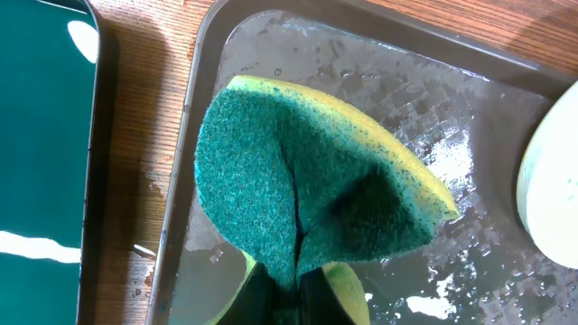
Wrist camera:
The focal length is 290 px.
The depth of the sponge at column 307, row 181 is 3 inches.
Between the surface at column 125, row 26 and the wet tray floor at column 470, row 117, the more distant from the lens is the wet tray floor at column 470, row 117.
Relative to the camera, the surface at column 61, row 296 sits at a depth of 8 inches.
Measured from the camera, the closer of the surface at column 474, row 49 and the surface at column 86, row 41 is the surface at column 86, row 41.
